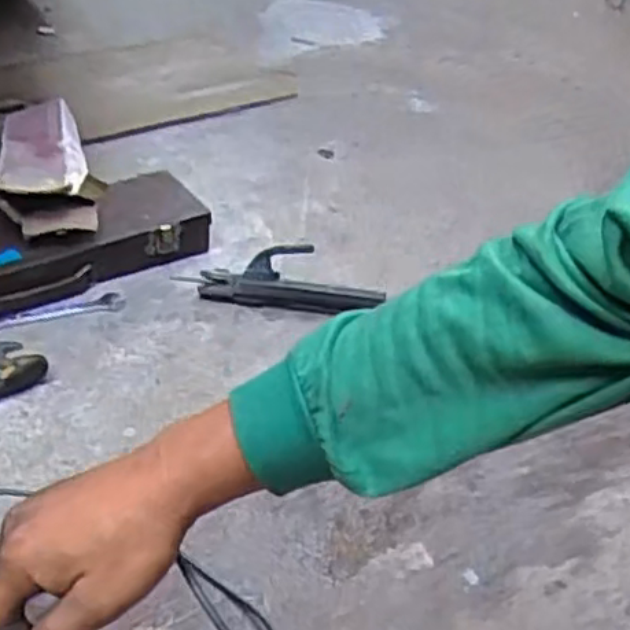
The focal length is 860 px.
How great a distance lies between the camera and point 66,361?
0.829 meters

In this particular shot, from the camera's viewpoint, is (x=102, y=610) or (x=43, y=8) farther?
(x=43, y=8)

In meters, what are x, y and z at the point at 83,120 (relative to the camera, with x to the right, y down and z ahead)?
(-0.327, -0.271, 1.233)

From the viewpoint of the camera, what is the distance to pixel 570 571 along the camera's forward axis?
68.1 centimetres

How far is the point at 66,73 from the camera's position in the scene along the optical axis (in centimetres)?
130.0

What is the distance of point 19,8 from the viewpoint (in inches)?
69.35

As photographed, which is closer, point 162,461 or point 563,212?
point 563,212

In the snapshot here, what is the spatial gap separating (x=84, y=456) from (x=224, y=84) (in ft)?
2.733

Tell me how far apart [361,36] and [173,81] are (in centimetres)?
44.2

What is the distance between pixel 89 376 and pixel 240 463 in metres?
0.432

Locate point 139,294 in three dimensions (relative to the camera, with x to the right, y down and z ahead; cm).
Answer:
(-19.0, -2.1, 93.0)

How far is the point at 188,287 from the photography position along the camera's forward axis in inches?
36.63

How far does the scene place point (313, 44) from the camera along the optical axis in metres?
1.633

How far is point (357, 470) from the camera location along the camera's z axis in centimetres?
41.6

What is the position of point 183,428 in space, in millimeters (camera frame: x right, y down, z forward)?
(-68, 59, 442)

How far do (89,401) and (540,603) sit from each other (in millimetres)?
429

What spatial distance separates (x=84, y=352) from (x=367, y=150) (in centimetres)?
59.8

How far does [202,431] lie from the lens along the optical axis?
1.428 ft

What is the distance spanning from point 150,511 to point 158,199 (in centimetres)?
61.2

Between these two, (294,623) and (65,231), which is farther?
(65,231)

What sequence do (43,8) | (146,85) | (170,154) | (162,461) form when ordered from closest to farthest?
(162,461), (170,154), (146,85), (43,8)

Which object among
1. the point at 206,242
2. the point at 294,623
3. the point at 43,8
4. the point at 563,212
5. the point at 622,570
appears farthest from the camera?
the point at 43,8

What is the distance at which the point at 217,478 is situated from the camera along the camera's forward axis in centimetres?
42.5
